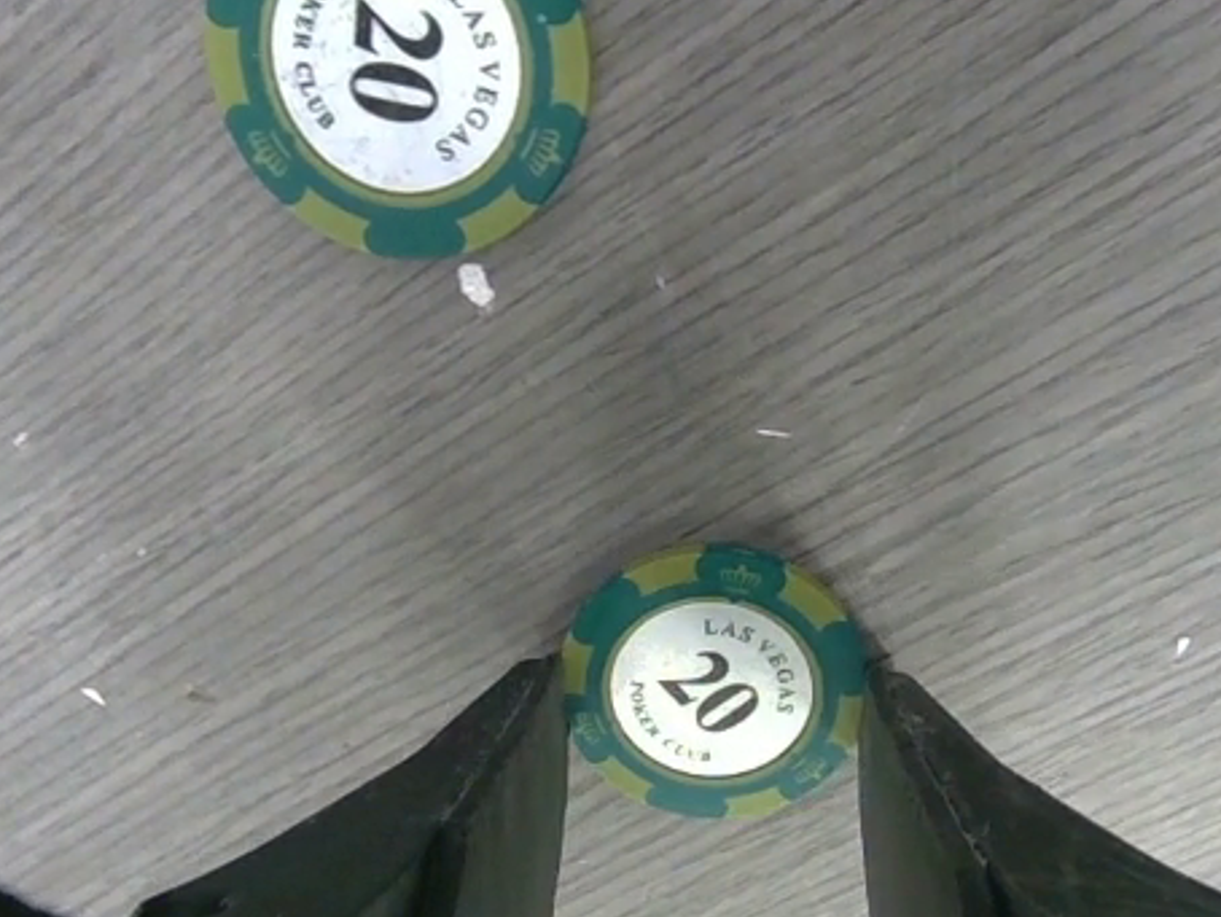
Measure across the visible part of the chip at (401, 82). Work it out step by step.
Actual size ≈ 4.0 cm
Opposite edges: (213, 82), (590, 82)
Apparent size = 590 - 213 = 377 px
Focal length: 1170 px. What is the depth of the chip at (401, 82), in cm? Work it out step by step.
Depth = focal length × actual size / apparent size = 1170 × 4.0 / 377 = 12.4 cm
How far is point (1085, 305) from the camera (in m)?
0.130
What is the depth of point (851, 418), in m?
0.136
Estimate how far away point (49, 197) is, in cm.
12.9
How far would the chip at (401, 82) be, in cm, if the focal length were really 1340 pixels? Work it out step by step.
Depth = focal length × actual size / apparent size = 1340 × 4.0 / 377 = 14.2 cm
